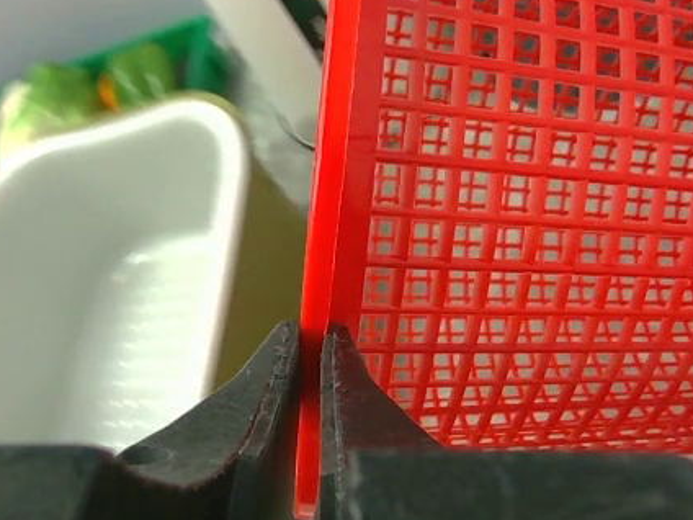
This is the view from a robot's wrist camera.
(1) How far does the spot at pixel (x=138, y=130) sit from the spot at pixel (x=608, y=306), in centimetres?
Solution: Around 41.2 cm.
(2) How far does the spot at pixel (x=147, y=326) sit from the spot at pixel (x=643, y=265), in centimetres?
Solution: Around 49.7 cm.
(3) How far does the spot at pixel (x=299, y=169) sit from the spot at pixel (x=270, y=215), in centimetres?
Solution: Around 18.7 cm.
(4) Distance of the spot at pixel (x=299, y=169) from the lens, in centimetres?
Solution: Around 62.6 cm.
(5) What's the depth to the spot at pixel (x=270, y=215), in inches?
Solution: Around 17.6 in.
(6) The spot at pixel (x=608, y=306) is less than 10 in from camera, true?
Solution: Yes.
